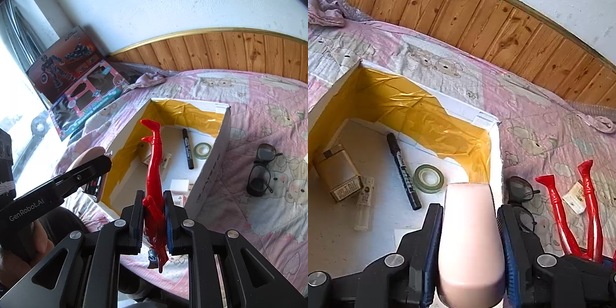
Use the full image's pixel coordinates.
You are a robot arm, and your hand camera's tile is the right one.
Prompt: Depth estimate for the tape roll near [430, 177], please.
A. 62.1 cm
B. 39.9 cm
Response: B

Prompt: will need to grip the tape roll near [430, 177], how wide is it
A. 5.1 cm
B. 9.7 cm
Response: A

